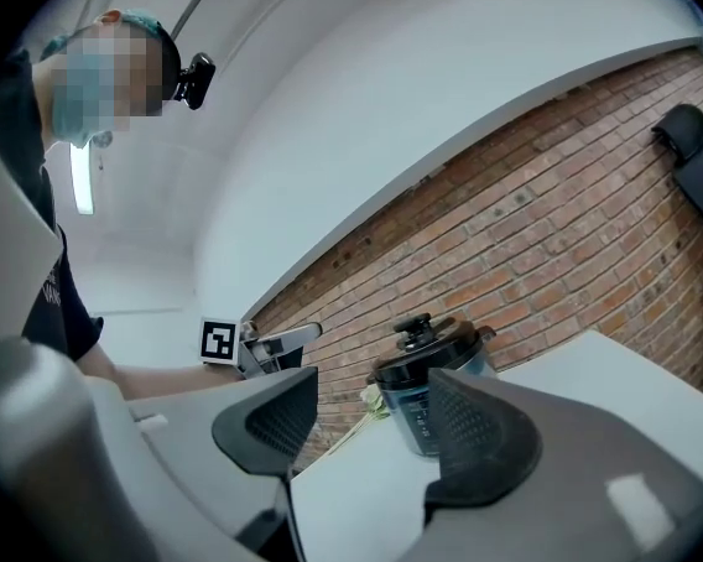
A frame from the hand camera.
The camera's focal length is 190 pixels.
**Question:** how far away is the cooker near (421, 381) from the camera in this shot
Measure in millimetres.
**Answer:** 291 mm

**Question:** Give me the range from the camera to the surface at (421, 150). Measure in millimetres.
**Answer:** 464 mm

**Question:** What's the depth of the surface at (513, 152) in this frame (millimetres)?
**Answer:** 405 mm

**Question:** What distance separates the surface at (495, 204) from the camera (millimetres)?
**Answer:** 460 mm

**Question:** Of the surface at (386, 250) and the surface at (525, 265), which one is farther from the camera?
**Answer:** the surface at (386, 250)

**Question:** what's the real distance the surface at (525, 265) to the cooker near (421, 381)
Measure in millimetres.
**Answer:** 463 mm

